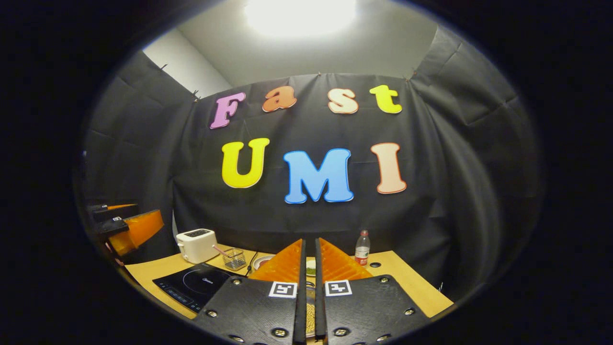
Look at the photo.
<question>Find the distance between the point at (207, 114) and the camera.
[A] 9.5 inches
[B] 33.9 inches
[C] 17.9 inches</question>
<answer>[B]</answer>
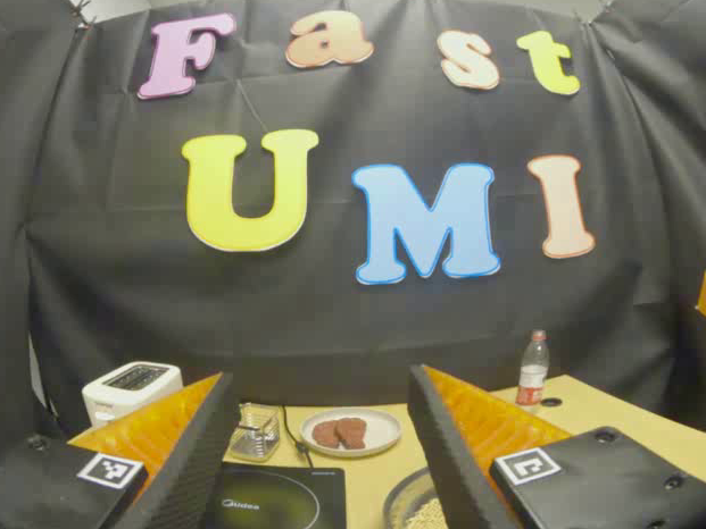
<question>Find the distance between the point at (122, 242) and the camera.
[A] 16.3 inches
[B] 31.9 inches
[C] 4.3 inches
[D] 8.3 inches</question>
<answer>[B]</answer>
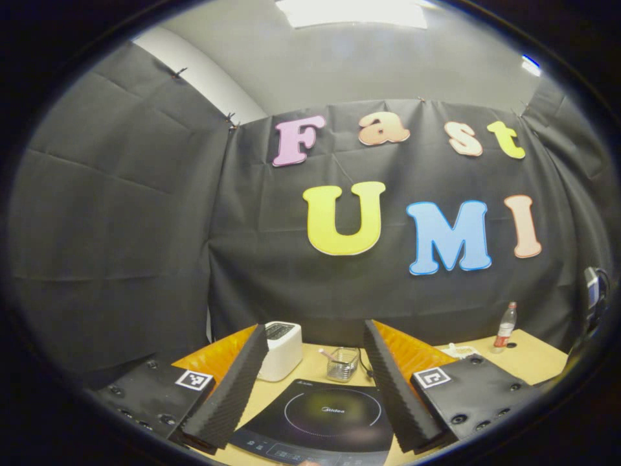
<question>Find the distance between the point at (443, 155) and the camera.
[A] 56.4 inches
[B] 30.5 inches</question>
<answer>[B]</answer>
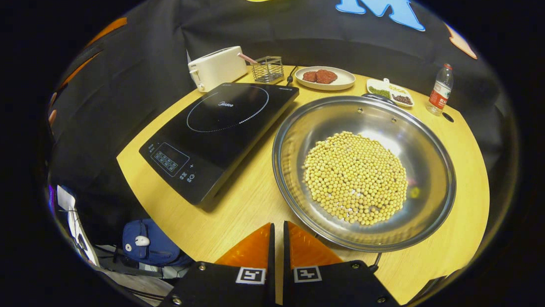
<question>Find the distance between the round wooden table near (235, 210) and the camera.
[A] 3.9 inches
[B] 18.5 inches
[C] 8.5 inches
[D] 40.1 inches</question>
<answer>[C]</answer>
